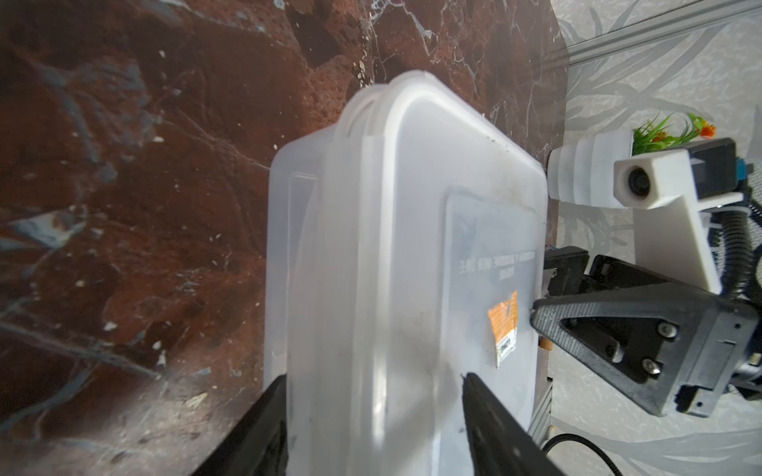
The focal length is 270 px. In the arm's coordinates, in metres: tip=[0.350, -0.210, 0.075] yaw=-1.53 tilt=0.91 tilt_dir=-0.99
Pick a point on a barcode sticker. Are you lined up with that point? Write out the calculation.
Barcode sticker: pixel (504, 314)
Going straight down, the gripper lands at: (379, 387)
Gap right in the picture ≈ 0.076 m
Gap up in the picture ≈ 0.011 m
Picture right, in the arm's axes = (cos(yaw), sin(yaw)) = (cos(-1.53), sin(-1.53)) = (0.041, -0.999)
Picture up, in the arm's axes = (-sin(yaw), cos(yaw)) = (0.999, 0.041)
Move = gap right × picture right + gap up × picture up = 0.076 × (0.041, -0.999) + 0.011 × (0.999, 0.041) = (0.014, -0.075) m
New position = tip + move = (0.350, -0.210) + (0.014, -0.075) = (0.364, -0.285) m
Distance to move = √(0.014² + (-0.075)²) = 0.076 m
Lined up (within 0.02 m)? 0.076 ≥ 0.02, so no
